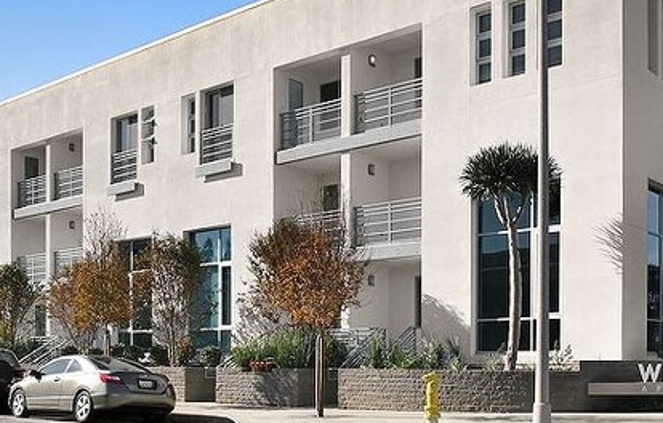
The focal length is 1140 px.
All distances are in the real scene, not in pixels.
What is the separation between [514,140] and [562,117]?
133 centimetres

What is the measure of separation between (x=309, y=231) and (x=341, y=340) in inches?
193

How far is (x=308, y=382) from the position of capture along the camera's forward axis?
26557mm

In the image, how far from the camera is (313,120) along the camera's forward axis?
3294 cm

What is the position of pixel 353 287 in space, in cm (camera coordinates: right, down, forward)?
(47, 164, 2457)

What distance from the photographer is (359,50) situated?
31.6 meters

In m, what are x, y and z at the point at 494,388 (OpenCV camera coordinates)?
(3.27, 3.56, 22.90)

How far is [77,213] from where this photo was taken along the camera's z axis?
145ft

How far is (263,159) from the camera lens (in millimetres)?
33665

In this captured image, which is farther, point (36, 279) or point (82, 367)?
point (36, 279)

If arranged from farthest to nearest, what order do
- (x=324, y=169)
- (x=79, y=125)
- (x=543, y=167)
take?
(x=79, y=125)
(x=324, y=169)
(x=543, y=167)

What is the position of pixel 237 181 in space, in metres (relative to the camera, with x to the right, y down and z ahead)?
(-2.84, -0.90, 34.58)

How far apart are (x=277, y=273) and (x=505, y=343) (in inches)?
237

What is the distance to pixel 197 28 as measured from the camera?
36629 millimetres

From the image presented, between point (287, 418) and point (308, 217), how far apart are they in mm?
10882

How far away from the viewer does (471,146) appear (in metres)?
27.6

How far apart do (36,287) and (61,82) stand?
781 centimetres

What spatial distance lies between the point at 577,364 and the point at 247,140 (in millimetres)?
13925

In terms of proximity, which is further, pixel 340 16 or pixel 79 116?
pixel 79 116

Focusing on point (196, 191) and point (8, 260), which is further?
point (8, 260)

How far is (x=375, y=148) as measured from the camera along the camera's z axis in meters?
30.8

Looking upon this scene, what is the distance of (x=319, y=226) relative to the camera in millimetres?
28033

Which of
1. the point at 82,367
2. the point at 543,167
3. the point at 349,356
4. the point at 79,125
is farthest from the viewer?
the point at 79,125
